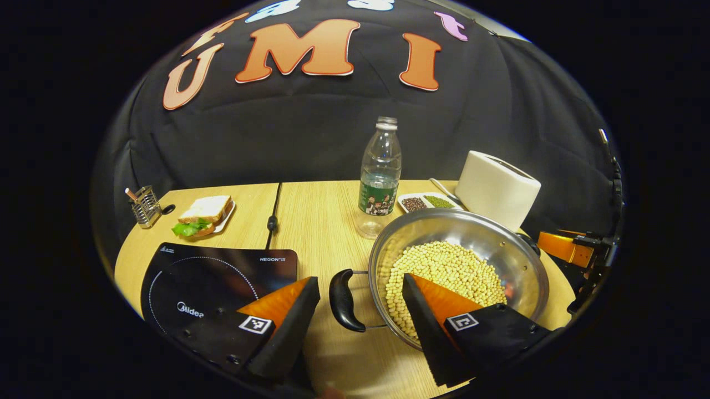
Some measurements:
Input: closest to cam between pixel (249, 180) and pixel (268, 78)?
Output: pixel (268, 78)
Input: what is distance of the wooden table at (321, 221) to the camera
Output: roughly 34.3cm
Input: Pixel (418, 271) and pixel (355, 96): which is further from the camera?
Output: pixel (355, 96)
